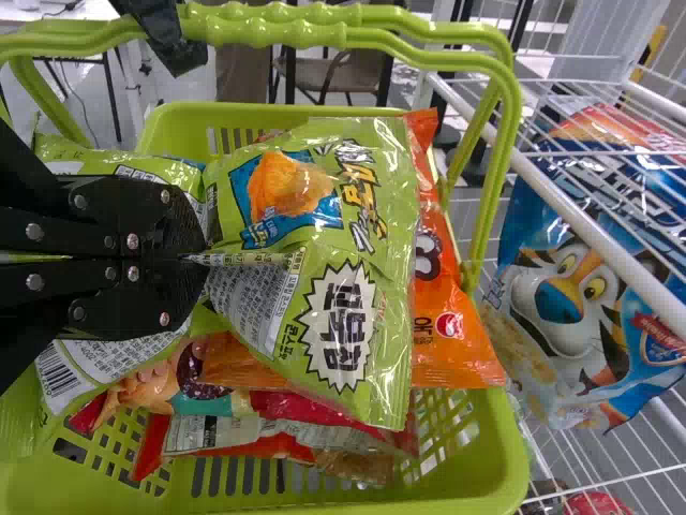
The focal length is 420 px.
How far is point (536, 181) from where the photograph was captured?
0.952 ft

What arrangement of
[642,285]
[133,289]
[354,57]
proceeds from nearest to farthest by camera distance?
[133,289]
[642,285]
[354,57]

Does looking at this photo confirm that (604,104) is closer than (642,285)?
No

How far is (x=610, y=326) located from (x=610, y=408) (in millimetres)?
99

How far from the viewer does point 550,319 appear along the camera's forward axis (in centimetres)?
43.1

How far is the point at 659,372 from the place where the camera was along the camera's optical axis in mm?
363

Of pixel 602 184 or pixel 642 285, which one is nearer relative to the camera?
pixel 642 285

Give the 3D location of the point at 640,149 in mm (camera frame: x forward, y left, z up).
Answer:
(407, -285, 103)

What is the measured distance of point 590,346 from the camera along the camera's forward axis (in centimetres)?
39.7

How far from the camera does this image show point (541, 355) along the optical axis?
44.1cm

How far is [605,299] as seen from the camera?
38.8cm

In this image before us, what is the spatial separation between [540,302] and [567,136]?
0.179 metres

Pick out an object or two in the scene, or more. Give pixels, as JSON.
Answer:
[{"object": "red bag", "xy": [283, 425]}, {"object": "orange bag", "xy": [463, 340]}, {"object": "green snack bag", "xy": [322, 204]}]

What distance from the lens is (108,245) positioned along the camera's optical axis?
0.122 m

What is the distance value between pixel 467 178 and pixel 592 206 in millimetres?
1889

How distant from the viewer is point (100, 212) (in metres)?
0.119

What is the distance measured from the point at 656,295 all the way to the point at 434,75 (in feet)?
1.020

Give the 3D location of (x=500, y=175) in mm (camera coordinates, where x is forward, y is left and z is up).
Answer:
(238, -86, 45)
